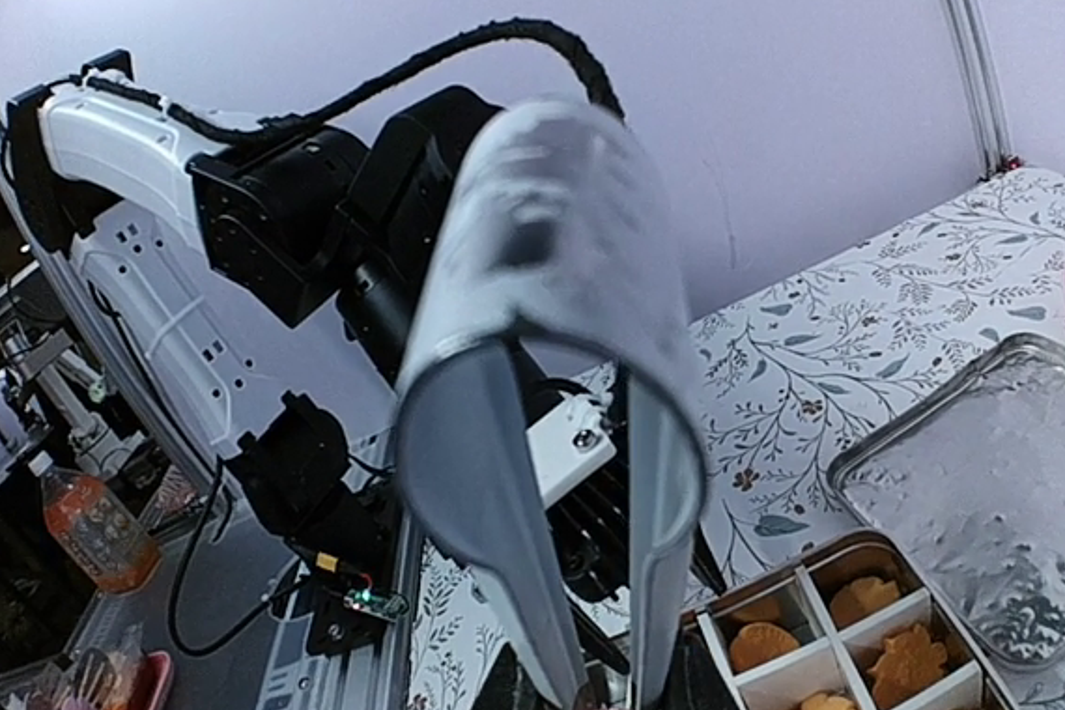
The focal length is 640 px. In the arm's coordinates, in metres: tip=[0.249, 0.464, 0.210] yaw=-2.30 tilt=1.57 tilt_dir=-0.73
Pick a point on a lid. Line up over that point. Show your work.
Lid: pixel (1030, 486)
Where the gripper would land: below the image
Offset right in the image: about 0.169 m
Offset up in the image: about 0.156 m
Image right, in the arm's axes = (cos(yaw), sin(yaw)) = (cos(-2.30), sin(-2.30)) = (-0.666, -0.746)
Image up, in the arm's axes = (-sin(yaw), cos(yaw)) = (0.746, -0.666)
Move = offset right * image right + offset up * image up = 0.169 * (-0.666, -0.746) + 0.156 * (0.746, -0.666) = (0.004, -0.230) m
New position = tip + move = (0.249, 0.464) + (0.004, -0.230) = (0.253, 0.234) m
Distance to move = sqrt(0.004^2 + (-0.230)^2) = 0.230 m
Lined up before moving (within 0.02 m)? 0.230 >= 0.02, so no
